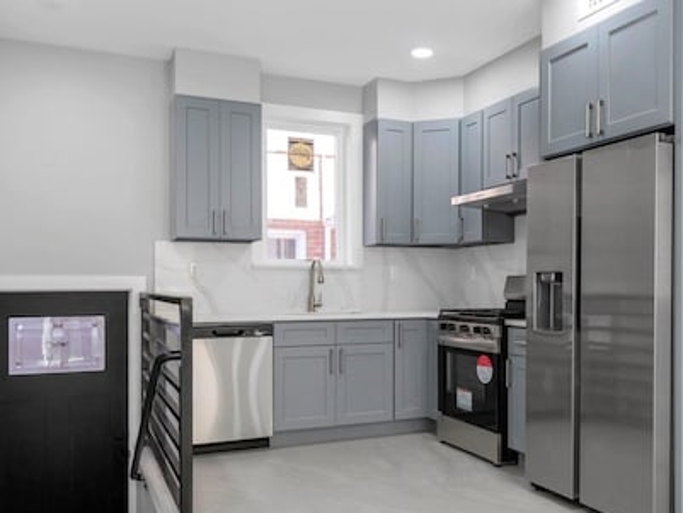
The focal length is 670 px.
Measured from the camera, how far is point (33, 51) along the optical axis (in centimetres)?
493

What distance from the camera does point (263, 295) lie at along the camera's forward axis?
538cm

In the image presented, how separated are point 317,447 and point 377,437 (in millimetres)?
512

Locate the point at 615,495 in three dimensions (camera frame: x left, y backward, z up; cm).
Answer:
(-129, -304, -112)

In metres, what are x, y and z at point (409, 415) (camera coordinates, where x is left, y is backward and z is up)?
(-0.53, -5.12, -1.22)

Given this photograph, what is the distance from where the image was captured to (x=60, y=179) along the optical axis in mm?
4948

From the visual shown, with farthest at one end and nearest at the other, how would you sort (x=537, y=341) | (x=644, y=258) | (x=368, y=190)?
1. (x=368, y=190)
2. (x=537, y=341)
3. (x=644, y=258)

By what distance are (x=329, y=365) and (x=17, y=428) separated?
2.17 metres

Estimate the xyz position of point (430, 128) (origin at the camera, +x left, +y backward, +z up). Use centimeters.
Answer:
(-73, -548, 104)

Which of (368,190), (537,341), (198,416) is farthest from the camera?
(368,190)

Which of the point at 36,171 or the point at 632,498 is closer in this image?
the point at 632,498

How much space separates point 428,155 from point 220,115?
1.66 meters

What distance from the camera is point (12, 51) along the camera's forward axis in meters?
4.89

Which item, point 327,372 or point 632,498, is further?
point 327,372

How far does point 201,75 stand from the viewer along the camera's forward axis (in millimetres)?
4976

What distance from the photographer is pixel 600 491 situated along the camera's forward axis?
10.3 feet

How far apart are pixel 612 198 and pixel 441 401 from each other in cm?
225

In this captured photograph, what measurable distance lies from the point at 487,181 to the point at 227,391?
2404mm

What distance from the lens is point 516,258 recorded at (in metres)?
5.11

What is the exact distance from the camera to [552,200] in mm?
3510

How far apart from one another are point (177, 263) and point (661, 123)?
11.5 feet

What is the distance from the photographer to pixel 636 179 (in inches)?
118

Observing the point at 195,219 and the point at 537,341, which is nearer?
the point at 537,341
